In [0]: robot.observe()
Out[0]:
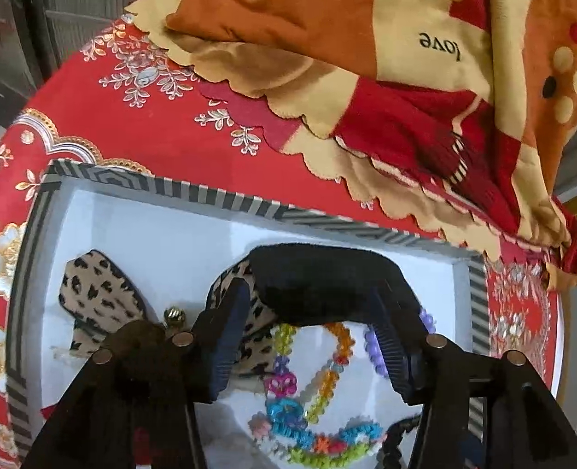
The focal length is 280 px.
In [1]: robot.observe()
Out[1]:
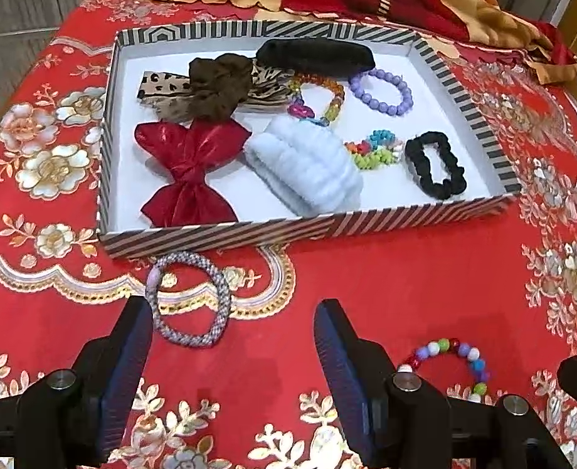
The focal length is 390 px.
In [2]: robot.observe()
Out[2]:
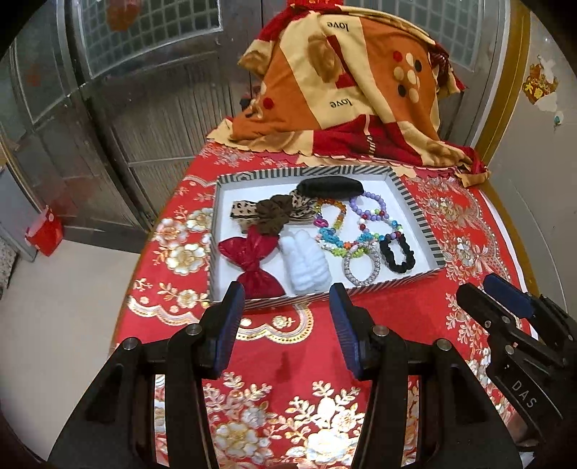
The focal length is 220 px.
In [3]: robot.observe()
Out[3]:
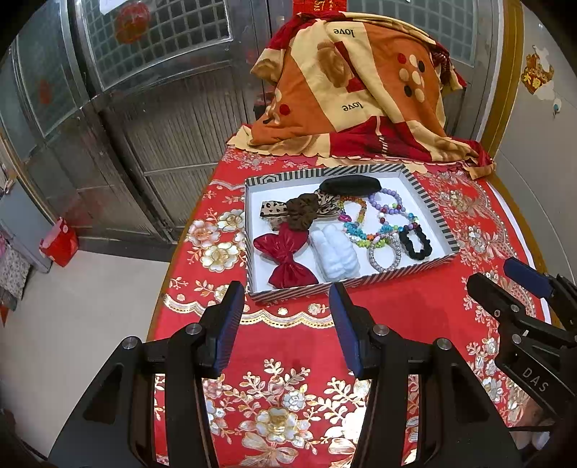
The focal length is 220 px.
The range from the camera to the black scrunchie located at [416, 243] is 12.9 inches.
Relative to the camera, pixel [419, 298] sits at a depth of 10.7 inches.
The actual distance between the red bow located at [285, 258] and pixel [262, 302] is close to 2.7 inches.
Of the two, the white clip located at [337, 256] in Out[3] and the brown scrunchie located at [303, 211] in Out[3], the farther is the brown scrunchie.
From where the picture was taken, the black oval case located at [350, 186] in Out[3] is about 14.6 inches away.
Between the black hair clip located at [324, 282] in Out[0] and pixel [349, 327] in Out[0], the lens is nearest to the black hair clip located at [324, 282] in Out[0].
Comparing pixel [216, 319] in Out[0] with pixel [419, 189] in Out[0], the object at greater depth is pixel [419, 189] in Out[0].
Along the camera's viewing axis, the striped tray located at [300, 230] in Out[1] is 9.7 inches out.
